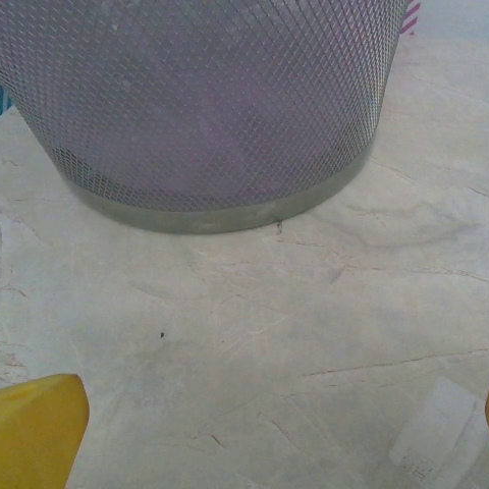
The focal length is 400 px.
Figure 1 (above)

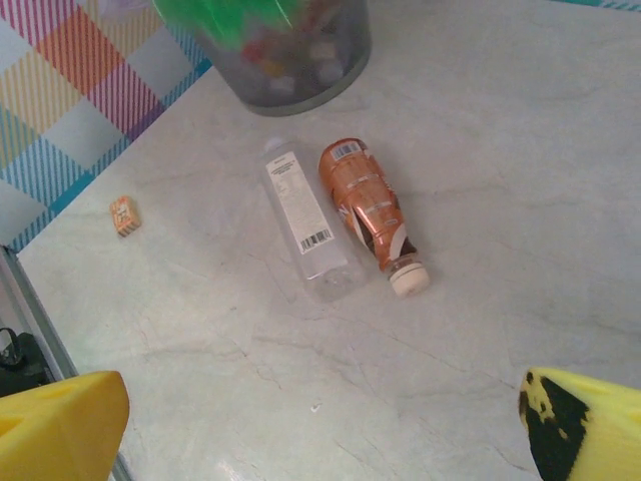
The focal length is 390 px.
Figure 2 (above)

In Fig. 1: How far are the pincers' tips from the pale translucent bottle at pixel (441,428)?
3.4 inches
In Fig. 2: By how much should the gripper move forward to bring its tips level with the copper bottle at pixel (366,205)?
10.6 inches
